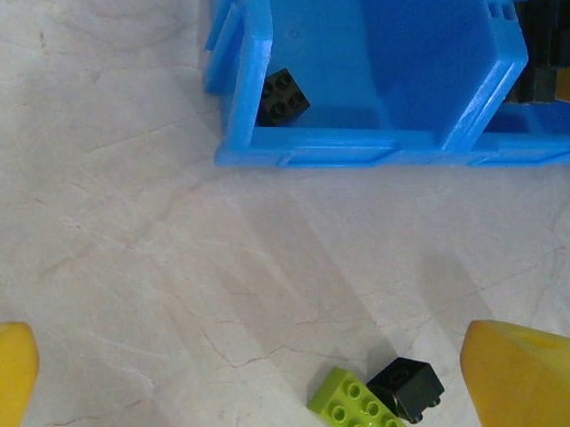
### If the loose black cube seen at (407, 388) tows the binned black cube seen at (281, 96) behind it, which way is the pair heading in the image, left or right? Return JSON.
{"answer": "right"}

### To push the loose lime brick seen at (361, 410) away from the gripper, which side of it should your hand go on, left or right, as seen from the camera? Return JSON.
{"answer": "left"}

### Suppose the loose black cube seen at (407, 388) is dragged straight away from the binned black cube seen at (281, 96). Which way does it move in the camera's view, left or right? Return JSON.
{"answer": "right"}

### If you convert top-origin pixel y to y-up coordinates using y' = height - y, which has the larger y', the binned black cube seen at (281, 96) or the loose black cube seen at (407, 388)? Return JSON.
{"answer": "the binned black cube"}

